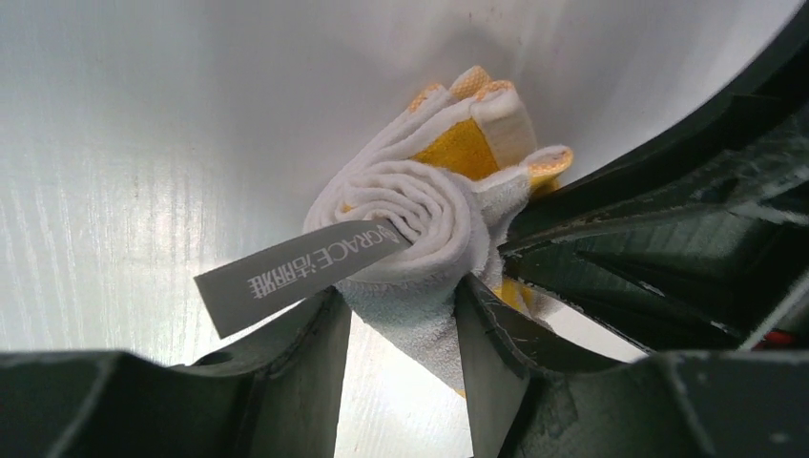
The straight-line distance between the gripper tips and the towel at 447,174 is four centimetres.
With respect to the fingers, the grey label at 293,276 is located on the left.
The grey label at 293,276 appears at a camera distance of nine centimetres.
